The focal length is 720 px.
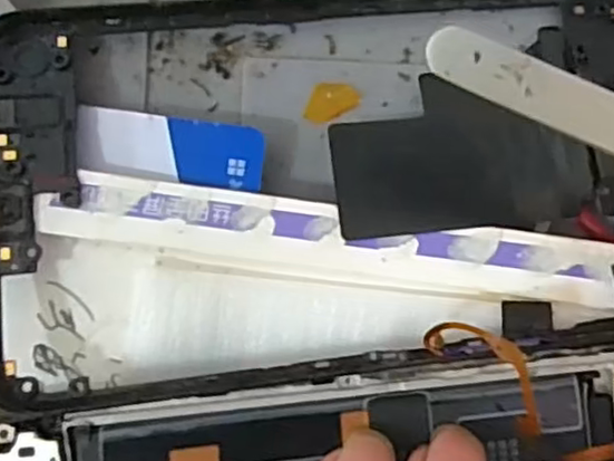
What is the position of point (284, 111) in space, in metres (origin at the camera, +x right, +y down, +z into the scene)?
(-0.005, -0.026, 0.154)

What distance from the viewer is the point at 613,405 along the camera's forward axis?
140 millimetres

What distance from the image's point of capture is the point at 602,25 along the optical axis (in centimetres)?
15.5

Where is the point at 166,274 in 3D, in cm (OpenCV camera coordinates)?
(-2.7, 0.8, 14.0)

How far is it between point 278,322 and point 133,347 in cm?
2.8

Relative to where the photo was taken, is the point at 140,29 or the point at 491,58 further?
the point at 140,29

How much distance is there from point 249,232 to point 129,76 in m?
0.043

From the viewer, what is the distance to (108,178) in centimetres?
14.2

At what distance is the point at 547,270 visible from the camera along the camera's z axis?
146 mm

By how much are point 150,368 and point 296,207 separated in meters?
0.042

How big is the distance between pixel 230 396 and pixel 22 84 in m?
0.073

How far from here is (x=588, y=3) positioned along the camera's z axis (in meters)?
0.154

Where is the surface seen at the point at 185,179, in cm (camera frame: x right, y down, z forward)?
(-2.4, -1.1, 14.6)

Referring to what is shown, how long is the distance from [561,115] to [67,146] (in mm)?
92

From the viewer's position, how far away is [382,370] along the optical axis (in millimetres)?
138

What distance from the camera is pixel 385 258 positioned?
143mm

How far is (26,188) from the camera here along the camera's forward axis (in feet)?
0.456

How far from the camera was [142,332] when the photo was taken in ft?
0.460

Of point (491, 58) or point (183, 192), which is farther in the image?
point (183, 192)
